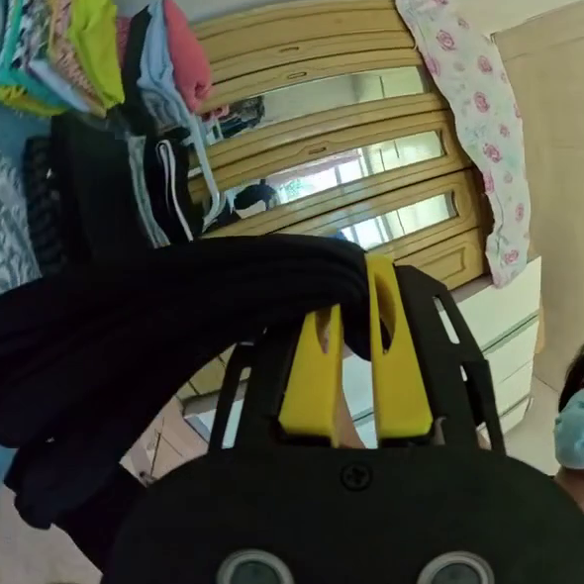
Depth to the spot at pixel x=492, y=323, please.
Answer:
It's 191.7 centimetres away.
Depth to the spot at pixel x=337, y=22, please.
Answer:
It's 111.0 centimetres away.
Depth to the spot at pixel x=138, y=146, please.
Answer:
It's 83.4 centimetres away.
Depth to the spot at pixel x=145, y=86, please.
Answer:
It's 79.2 centimetres away.
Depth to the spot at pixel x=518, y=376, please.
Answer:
It's 230.8 centimetres away.
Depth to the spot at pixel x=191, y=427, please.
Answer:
It's 216.5 centimetres away.
